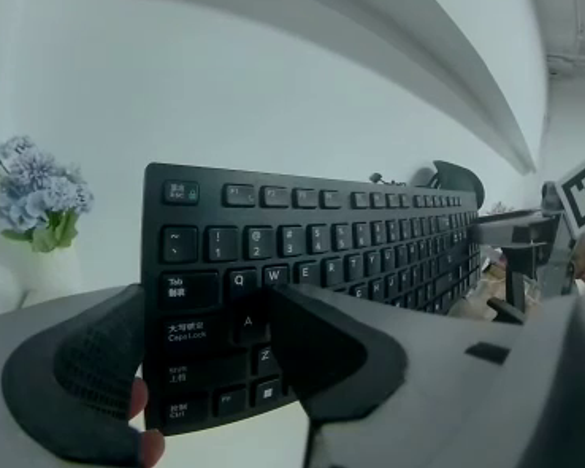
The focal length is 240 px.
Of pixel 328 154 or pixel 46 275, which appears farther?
pixel 328 154

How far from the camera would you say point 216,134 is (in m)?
0.37

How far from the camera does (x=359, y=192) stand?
143mm

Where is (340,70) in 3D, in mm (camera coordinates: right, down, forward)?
(127, -345, 465)

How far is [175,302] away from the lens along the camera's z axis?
91 mm

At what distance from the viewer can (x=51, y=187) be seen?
0.17m

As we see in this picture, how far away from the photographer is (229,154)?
407mm

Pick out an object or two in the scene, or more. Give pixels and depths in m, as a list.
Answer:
- keyboard [335,238]: 0.134 m

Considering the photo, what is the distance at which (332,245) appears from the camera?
0.437 feet

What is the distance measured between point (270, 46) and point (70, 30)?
345 mm

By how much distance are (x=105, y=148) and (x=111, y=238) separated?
16.9 cm

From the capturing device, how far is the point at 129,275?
0.41 m

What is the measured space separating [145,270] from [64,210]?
232mm

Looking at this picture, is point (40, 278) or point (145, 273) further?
point (40, 278)

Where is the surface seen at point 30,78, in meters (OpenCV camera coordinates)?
(-0.360, -0.204, 0.153)

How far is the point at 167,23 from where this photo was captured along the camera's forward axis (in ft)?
0.77

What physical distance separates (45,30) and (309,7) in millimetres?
488

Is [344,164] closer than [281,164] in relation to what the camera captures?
No
